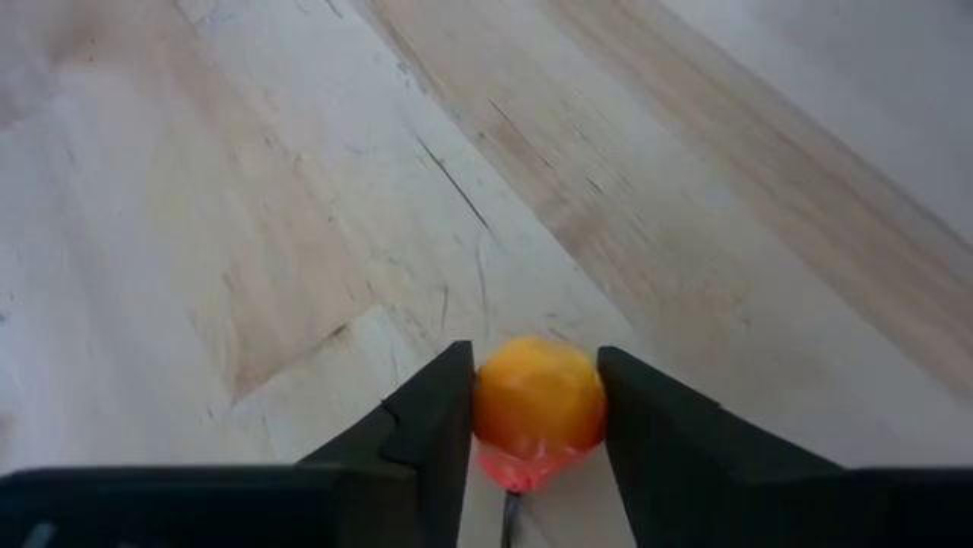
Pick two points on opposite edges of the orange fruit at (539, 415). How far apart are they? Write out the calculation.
Physical span ≈ 2.9 cm
Opposite edges: (539, 338), (539, 484)
Apparent span = 484 - 338 = 146 px
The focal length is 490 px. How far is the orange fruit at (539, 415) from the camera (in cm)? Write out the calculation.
Depth = focal length · physical span / apparent span = 490 · 2.9 / 146 = 9.7 cm
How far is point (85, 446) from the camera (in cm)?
12.1
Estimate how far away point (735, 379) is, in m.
0.113
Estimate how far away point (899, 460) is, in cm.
10.5
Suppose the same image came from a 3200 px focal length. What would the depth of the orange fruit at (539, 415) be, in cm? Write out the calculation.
Depth = focal length · physical span / apparent span = 3200 · 2.9 / 146 = 63.6 cm
